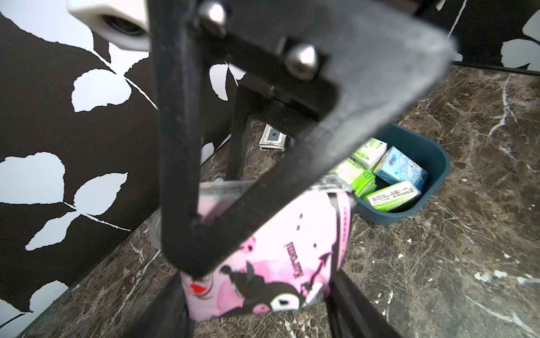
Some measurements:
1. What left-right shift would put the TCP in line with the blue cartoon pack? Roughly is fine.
22 centimeters to the right.
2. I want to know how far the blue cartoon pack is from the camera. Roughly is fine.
32 centimeters.
